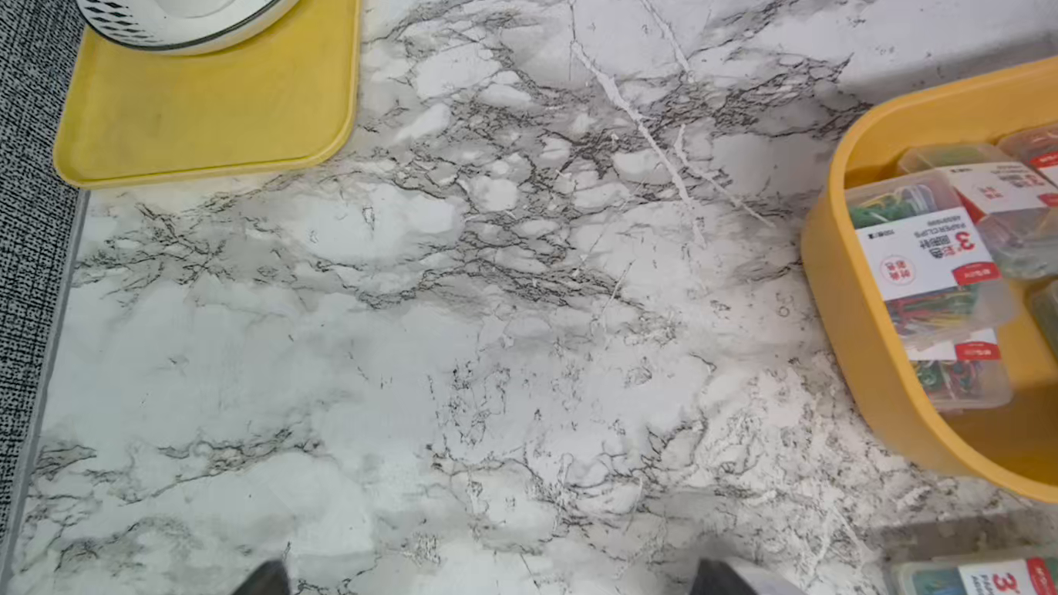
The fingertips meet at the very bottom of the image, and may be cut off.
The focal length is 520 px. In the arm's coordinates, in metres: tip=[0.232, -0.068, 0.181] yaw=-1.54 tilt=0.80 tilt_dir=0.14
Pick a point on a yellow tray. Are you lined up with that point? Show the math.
Yellow tray: at (243, 108)
Where the gripper would land if lowered straight down: (523, 519)
Error right in the image ≈ -0.184 m
Error up in the image ≈ 0.245 m
Image right, in the arm's axes = (cos(yaw), sin(yaw)) = (cos(-1.54), sin(-1.54)) = (0.031, -1.000)
Image up, in the arm's axes = (-sin(yaw), cos(yaw)) = (1.000, 0.031)
Move = error right * image right + error up * image up = -0.184 * (0.031, -1.000) + 0.245 * (1.000, 0.031) = (0.239, 0.192) m
Target = tip + move = (0.232, -0.068) + (0.239, 0.192) = (0.471, 0.124) m
Length of the move = sqrt(0.239^2 + 0.192^2) = 0.307 m
Lined up (within 0.02 m)? 0.307 >= 0.02, so no
